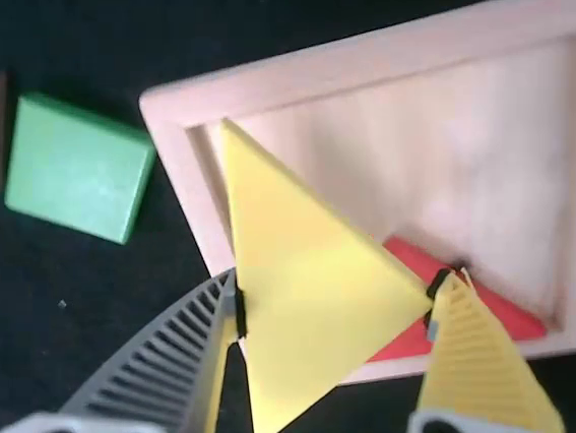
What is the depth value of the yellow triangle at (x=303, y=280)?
0.118 m
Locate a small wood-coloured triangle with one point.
I can't tell, because I don't see any small wood-coloured triangle.
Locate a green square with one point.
(x=77, y=168)
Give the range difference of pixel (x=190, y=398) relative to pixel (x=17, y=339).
-0.095 m
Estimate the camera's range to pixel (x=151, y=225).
0.155 m
